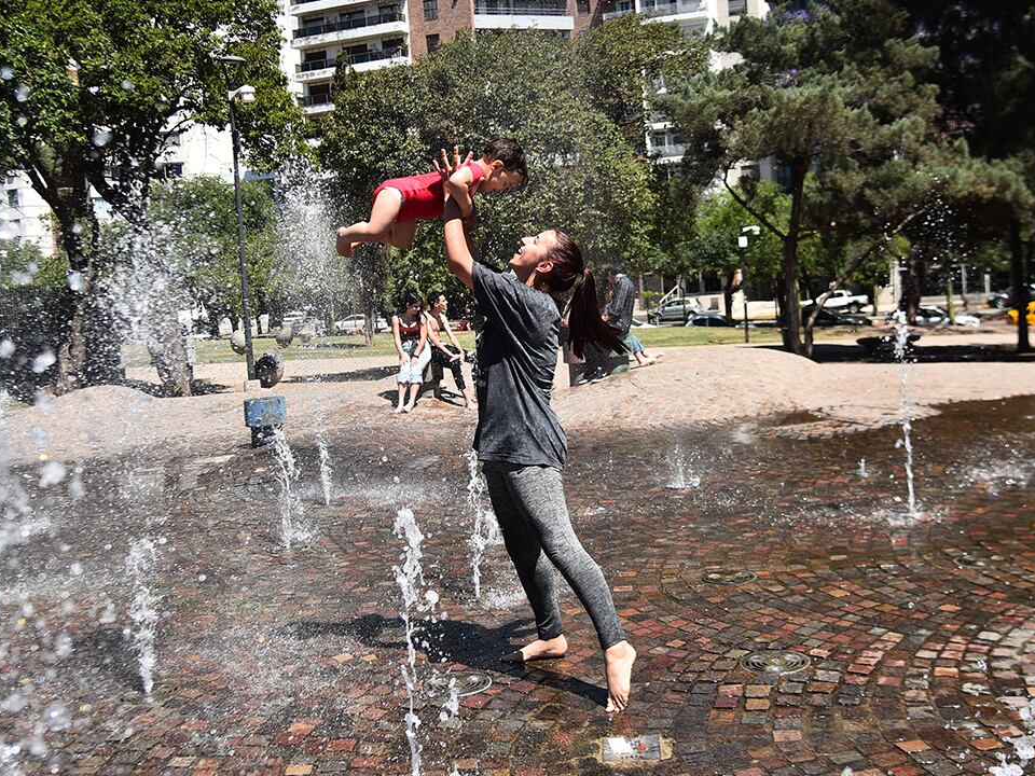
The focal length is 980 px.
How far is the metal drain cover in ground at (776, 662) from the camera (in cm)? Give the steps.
Opposite edges: (741, 662), (811, 662)
True span ≈ 28.9 cm
Apparent span = 811 - 741 = 70 px
Distance = focal length · true span / apparent span = 980 · 28.9 / 70 = 404.6 cm
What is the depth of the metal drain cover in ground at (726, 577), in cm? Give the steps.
Opposite edges: (701, 577), (757, 577)
True span ≈ 30.4 cm
Apparent span = 757 - 701 = 56 px
Distance = focal length · true span / apparent span = 980 · 30.4 / 56 = 532.0 cm
